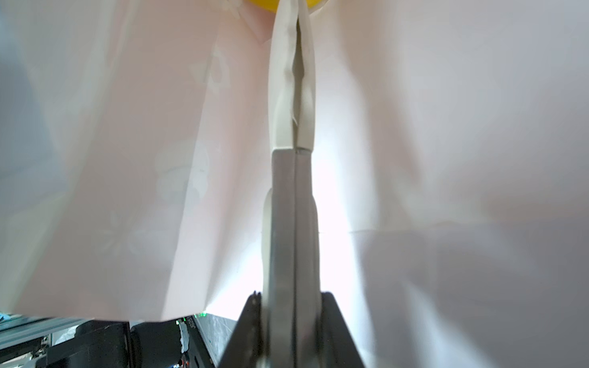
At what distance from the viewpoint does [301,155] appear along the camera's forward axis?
9.6 cm

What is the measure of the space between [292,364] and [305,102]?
2.96 inches

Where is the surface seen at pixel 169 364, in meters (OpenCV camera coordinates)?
(-0.170, 0.227, 0.384)

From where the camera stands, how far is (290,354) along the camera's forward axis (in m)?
0.074

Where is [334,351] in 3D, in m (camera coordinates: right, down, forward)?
(0.009, 0.036, 0.067)

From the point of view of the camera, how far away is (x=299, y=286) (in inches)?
3.31

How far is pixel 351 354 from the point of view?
0.219 ft

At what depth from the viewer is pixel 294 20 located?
98 millimetres

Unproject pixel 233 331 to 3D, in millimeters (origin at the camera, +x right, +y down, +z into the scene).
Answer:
(-16, 36, 76)

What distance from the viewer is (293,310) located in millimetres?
82

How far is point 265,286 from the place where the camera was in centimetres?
8.6

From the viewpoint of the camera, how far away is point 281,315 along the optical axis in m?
0.081

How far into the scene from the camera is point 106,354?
0.320 meters

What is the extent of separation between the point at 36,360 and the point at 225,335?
191 millimetres

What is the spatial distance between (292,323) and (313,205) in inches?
1.32

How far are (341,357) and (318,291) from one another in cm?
2.2
